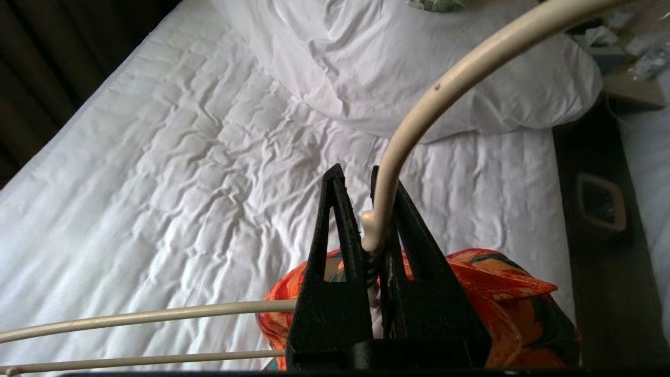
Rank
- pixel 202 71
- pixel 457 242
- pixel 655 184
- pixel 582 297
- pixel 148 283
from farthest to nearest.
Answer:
pixel 582 297, pixel 655 184, pixel 202 71, pixel 457 242, pixel 148 283

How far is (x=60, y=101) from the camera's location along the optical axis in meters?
1.261

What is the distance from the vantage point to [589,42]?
1.191 m

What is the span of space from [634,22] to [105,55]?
2214mm

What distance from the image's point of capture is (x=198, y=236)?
653 mm

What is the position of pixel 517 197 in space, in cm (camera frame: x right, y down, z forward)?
(42.4, 1.8, 78.7)

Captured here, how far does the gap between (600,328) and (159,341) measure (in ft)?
4.927

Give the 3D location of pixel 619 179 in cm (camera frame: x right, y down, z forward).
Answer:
(107.8, -3.8, 127.1)

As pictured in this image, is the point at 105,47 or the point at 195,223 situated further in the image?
the point at 105,47

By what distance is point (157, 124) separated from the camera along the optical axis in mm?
777

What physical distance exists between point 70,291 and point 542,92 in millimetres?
1052

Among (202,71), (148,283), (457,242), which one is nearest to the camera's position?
(148,283)

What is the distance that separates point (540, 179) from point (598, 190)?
2.019 ft

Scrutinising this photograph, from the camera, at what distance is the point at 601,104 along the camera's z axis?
1345 mm

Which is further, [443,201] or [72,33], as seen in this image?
[72,33]

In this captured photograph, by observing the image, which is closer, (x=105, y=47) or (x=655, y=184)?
(x=655, y=184)

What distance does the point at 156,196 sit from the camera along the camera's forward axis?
0.686 m

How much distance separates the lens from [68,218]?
634 millimetres

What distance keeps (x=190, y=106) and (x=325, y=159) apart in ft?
1.166

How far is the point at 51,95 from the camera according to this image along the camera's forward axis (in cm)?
121.9

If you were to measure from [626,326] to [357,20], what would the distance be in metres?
1.438

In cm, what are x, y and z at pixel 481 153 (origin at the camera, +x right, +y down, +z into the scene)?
(36.5, -9.0, 84.9)

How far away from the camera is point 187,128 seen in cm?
78.5
